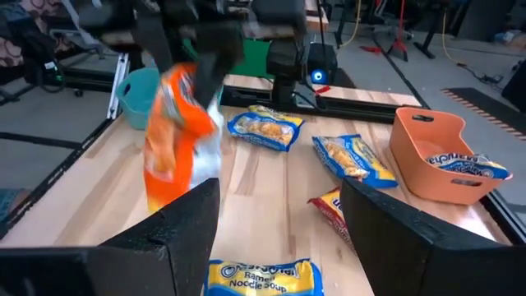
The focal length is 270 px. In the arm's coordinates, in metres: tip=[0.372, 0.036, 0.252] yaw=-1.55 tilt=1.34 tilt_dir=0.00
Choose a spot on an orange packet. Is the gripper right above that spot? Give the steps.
Orange packet: pixel (168, 141)
Spot straight below the gripper: below the picture
Error right in the picture ≈ -0.070 m
Error up in the picture ≈ 0.071 m
Picture right, in the arm's axes = (cos(yaw), sin(yaw)) = (cos(-1.55), sin(-1.55)) = (0.021, -1.000)
Picture up, in the arm's axes = (-sin(yaw), cos(yaw)) = (1.000, 0.021)
Move = error right × picture right + error up × picture up = -0.070 × (0.021, -1.000) + 0.071 × (1.000, 0.021) = (0.070, 0.071) m
New position = tip + move = (0.372, 0.036) + (0.070, 0.071) = (0.442, 0.107) m
Length of the move = √(0.070² + 0.071²) = 0.100 m
Lined up (within 0.02 m)? 0.100 ≥ 0.02, so no
